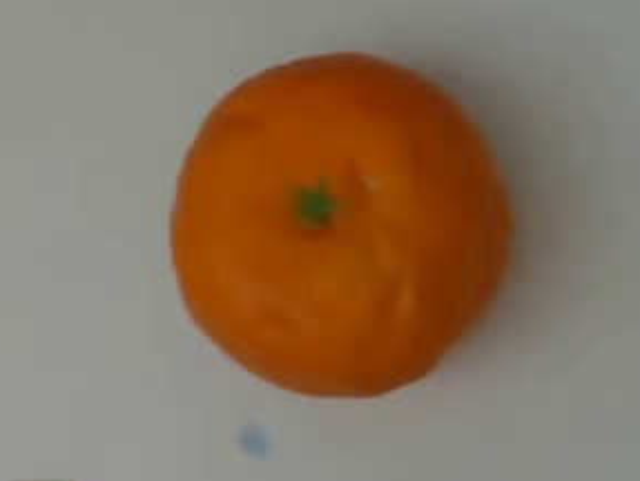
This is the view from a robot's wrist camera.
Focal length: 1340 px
Roughly how far is the surface at (x=183, y=232) from the surface at (x=212, y=52) in the actual scene (inches)?
Answer: 3.0
Roughly how far is the surface at (x=315, y=7) from the surface at (x=614, y=79) in the actual scene (inches)?
Answer: 3.3
Roughly how far is the surface at (x=257, y=87) from the surface at (x=393, y=241) in the actual scene (inches)?
Answer: 2.1
Find the distance between the surface at (x=315, y=7) and the camera. I need it in inches.
Answer: 14.4
the camera and the surface at (x=183, y=232) less than 19in apart?
Answer: Yes.
